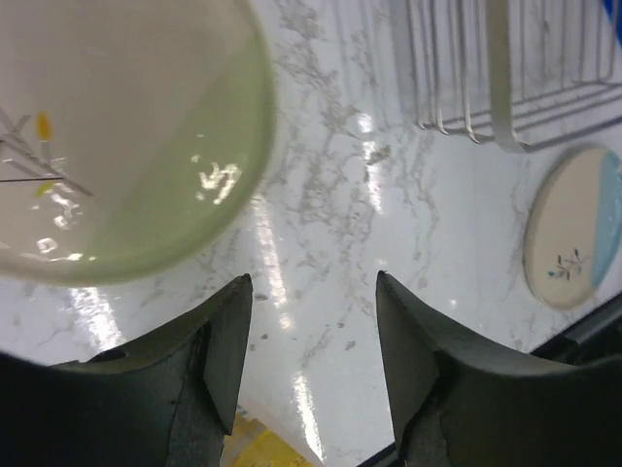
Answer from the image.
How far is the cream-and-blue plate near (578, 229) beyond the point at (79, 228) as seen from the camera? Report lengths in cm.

27.2

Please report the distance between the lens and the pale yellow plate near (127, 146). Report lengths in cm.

21.9

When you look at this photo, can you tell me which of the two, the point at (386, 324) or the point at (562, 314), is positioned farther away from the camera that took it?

point at (562, 314)

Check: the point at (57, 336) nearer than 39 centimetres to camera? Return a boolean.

True

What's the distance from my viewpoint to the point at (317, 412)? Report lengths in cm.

34.0

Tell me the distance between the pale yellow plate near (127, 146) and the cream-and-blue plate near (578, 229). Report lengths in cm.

52.4

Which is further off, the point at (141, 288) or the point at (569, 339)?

point at (569, 339)

